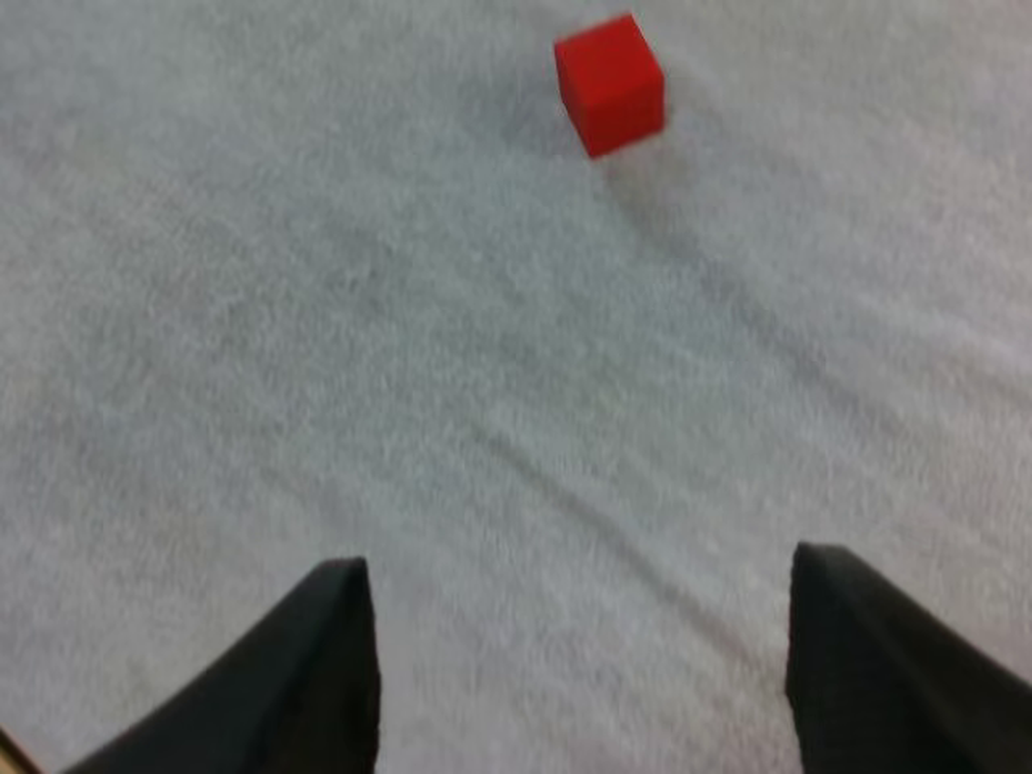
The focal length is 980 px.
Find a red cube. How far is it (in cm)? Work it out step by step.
Location: (611, 83)
Edges: (565, 104), (659, 65)
Span in pixels = √((659 - 565)² + (104 - 65)²) = 102 px
True span ≈ 4.7 cm
Distance from the camera = focal length × true span / span in pixels = 980 × 4.7 / 102 = 45.2 cm
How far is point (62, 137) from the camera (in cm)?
49.6
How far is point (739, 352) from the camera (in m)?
0.428
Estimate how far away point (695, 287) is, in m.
0.440
